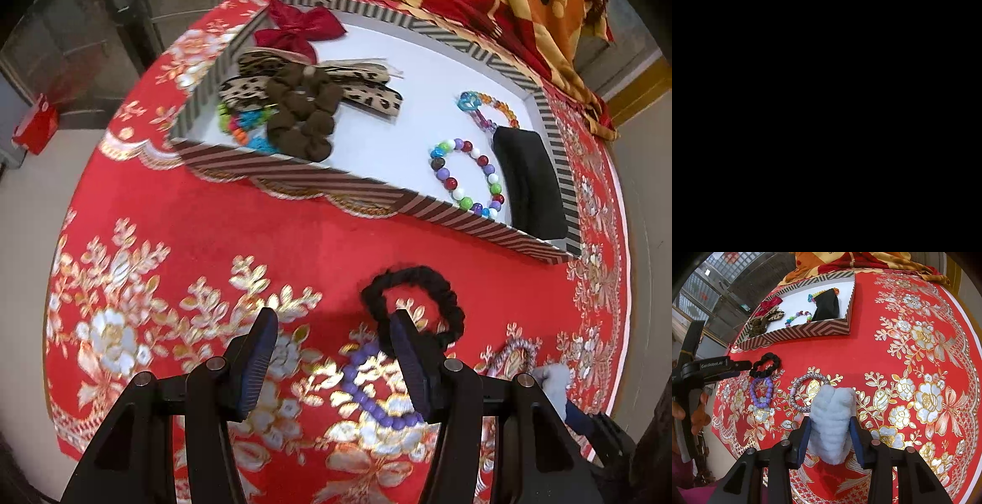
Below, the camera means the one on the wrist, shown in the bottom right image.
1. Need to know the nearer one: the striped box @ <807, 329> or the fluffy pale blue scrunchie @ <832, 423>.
The fluffy pale blue scrunchie sits closer.
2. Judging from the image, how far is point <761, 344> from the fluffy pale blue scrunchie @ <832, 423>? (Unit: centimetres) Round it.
Around 26cm, point to point.
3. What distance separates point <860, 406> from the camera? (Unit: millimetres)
Maybe 143mm.
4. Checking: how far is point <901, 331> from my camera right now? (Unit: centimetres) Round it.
I'd estimate 15cm.
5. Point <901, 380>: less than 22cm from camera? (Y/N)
Y
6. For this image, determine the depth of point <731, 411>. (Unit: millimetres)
Close to 234mm.
